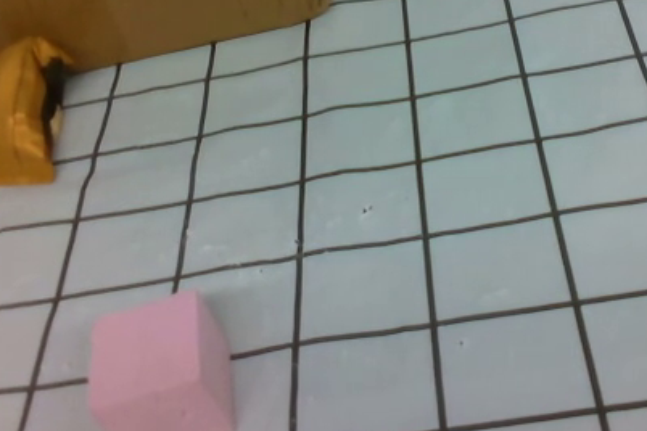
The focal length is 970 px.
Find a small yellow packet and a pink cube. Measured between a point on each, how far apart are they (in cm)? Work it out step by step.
Small yellow packet: pixel (13, 114), depth ≈ 43.2 cm
Pink cube: pixel (160, 393), depth ≈ 31.7 cm
Offset across the image ≈ 12.9 cm
Depth offset = 43.2 − 31.7 = 11.5 cm
Distance = √(offset across the image² + depth offset²) = √(12.9² + 11.5²) = 17.3 cm
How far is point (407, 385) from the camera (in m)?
0.345
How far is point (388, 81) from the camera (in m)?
0.466
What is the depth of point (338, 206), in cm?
41.2
